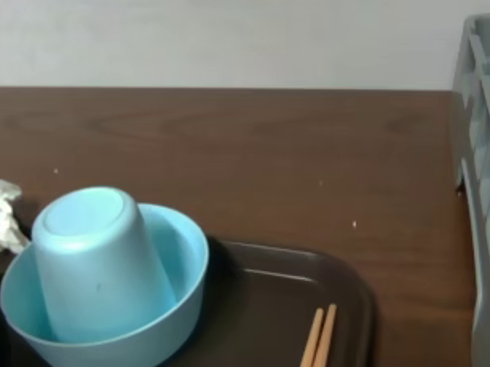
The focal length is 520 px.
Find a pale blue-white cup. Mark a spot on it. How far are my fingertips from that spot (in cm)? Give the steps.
Where the fingertips would meet: pixel (248, 347), depth ≈ 9.5 cm
Pale blue-white cup: pixel (106, 289), depth ≈ 26.7 cm
Forward = object depth - fingertip depth = 26.7 - 9.5 = 17.2 cm
Right of the fingertips ≈ -7.4 cm
Down from the fingertips ≈ 3.3 cm
Distance = √(forward² + right² + down²) = √(17.2² + (-7.4)² + 3.3²) = 19.0 cm
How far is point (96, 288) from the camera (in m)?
0.265
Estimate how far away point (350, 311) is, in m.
0.316
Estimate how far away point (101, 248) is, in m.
0.260
